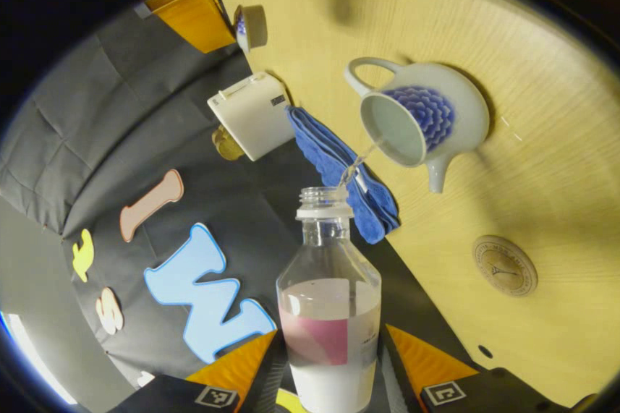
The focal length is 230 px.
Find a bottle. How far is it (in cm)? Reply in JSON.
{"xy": [329, 280], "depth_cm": 11.0}
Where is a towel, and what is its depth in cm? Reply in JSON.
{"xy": [329, 154], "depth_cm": 42.8}
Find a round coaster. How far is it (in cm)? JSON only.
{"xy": [506, 266], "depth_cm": 20.0}
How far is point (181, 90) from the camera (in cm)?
42.2
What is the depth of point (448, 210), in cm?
25.5
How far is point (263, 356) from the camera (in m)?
0.100
